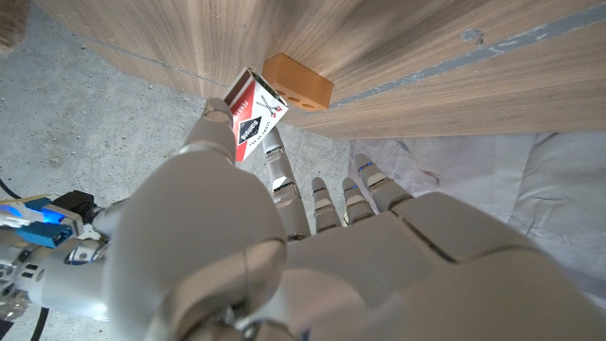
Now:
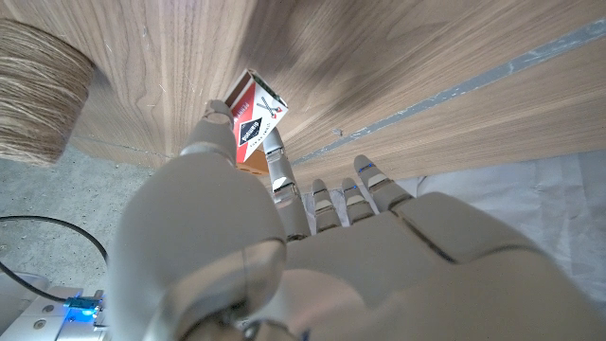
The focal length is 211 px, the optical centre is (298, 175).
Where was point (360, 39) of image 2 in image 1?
out of view
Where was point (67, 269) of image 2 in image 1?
[115, 188]
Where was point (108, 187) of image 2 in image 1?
[144, 109]
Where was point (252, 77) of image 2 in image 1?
moved
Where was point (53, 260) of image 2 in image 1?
[101, 177]
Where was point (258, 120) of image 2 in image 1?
moved
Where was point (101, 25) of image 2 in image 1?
out of view
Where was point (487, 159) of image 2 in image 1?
out of view
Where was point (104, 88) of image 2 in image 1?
out of view
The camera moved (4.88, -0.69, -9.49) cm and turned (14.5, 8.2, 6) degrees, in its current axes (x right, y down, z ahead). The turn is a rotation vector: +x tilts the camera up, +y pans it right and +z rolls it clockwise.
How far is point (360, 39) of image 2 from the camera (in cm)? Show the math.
Same point in image 1: out of view, so can't triangulate
Estimated depth ≈ 16.2 cm
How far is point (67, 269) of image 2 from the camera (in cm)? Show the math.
Same point in image 1: (115, 188)
Lens distortion: small, but non-square pixels can throw off triangulation
Estimated depth ≈ 59.0 cm
